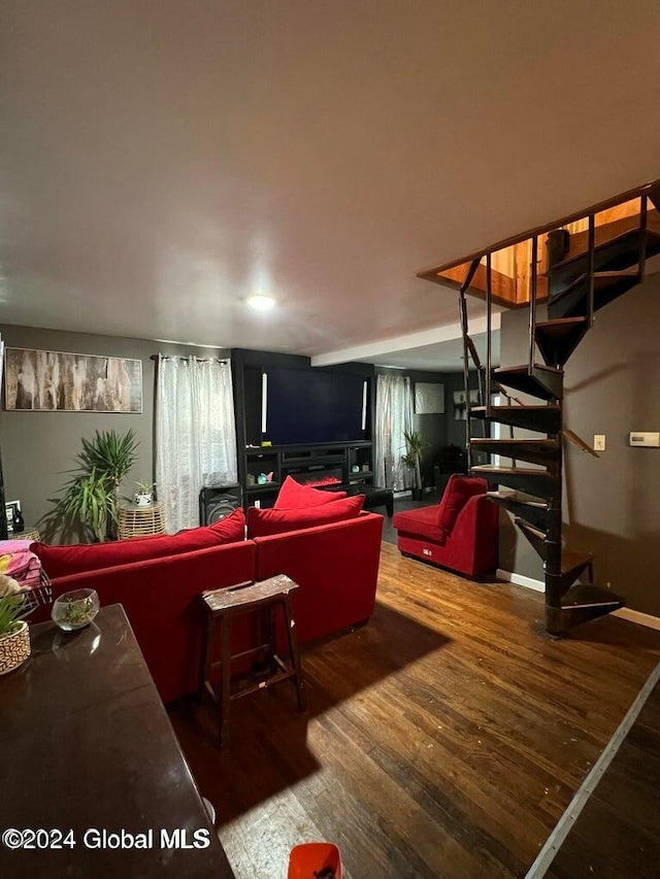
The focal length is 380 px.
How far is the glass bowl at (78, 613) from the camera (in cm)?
121.8
